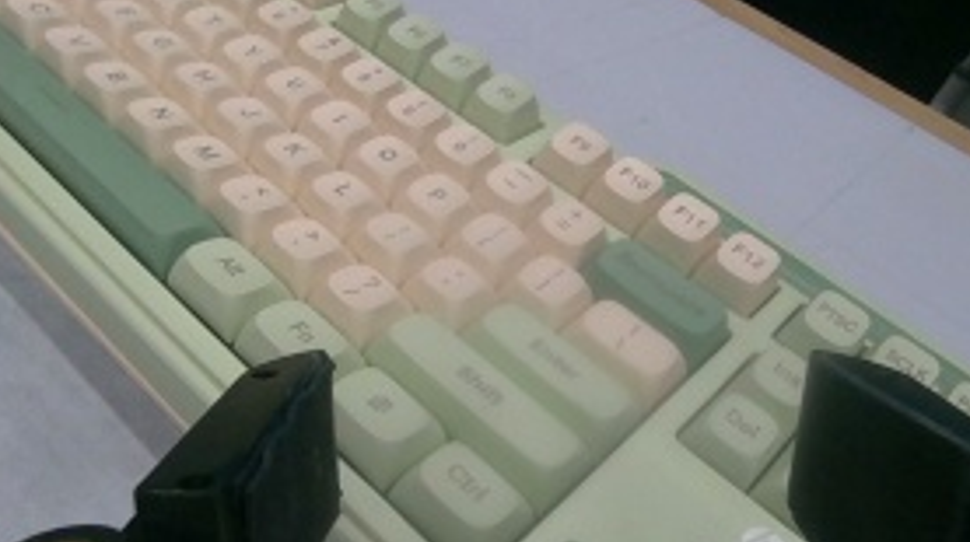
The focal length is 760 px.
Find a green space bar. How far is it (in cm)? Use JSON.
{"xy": [148, 215], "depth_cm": 16.6}
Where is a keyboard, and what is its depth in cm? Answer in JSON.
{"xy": [267, 166], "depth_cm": 18.9}
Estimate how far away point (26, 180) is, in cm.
17.5
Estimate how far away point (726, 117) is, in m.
0.336
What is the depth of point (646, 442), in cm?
16.3
